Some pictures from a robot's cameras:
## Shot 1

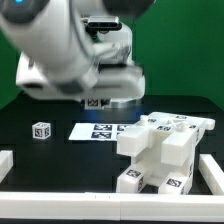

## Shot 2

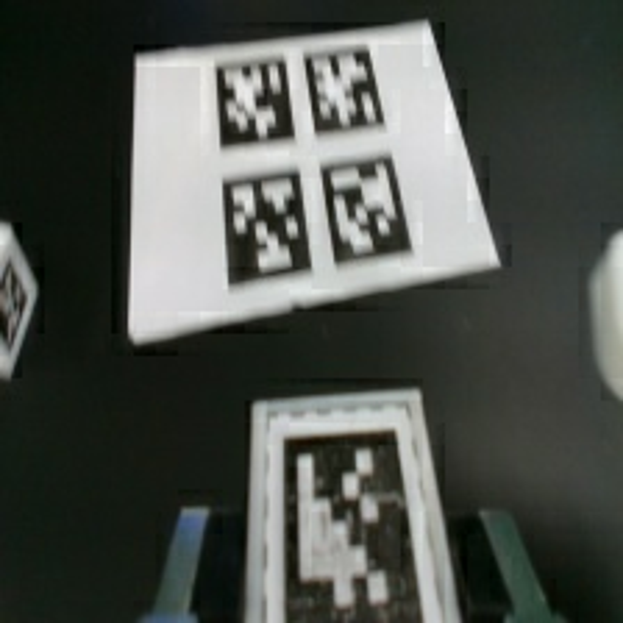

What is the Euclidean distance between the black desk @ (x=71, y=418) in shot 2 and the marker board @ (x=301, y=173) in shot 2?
Approximately 5.8in.
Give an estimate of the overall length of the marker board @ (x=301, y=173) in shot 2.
Approximately 8.3in.
